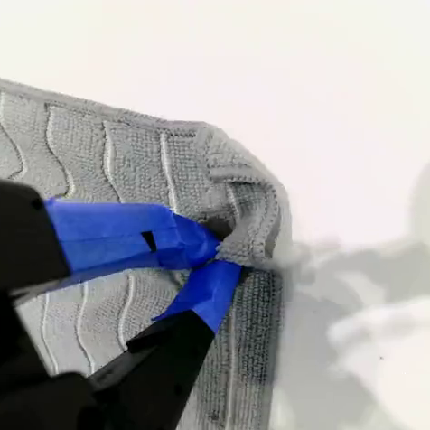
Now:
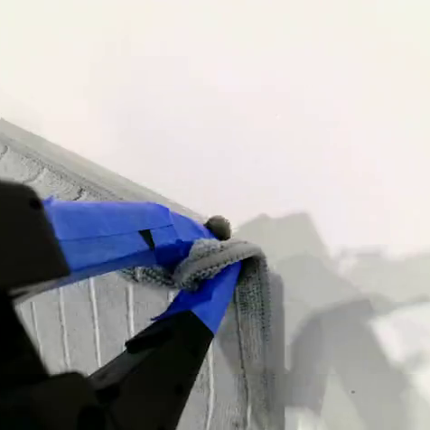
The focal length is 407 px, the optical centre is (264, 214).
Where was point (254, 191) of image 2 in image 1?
[190, 83]
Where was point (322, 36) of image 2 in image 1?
out of view
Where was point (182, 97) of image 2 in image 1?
out of view
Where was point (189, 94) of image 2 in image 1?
out of view
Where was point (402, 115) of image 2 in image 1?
out of view
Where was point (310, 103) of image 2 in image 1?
out of view
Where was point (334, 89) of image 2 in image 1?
out of view
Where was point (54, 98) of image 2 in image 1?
out of view
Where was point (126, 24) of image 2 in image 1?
out of view
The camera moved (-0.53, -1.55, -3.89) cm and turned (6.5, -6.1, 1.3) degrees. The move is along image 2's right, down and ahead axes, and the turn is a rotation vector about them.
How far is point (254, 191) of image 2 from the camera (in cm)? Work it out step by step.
Same point in image 1: (190, 83)
Lens distortion: small
Without the rotation = (190, 83) rotated by (-6.5, 6.1, -1.3) degrees = (233, 135)
Shift in y = 135 - 191 = -56 px
Pixels from centre = 135 - 214 = -79 px
Depth = (focal length * move down - pixels from centre * move ahead) / shift = (407 * (-1.55) - (-79) * (-3.89)) / (-56) = (-630.85 - 307.31) / (-56) = -938.16 / (-56) = 16.8 cm
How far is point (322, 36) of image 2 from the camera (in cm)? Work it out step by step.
Same point in image 1: out of view, so can't triangulate
Depth by eye ≈ 13.8 cm
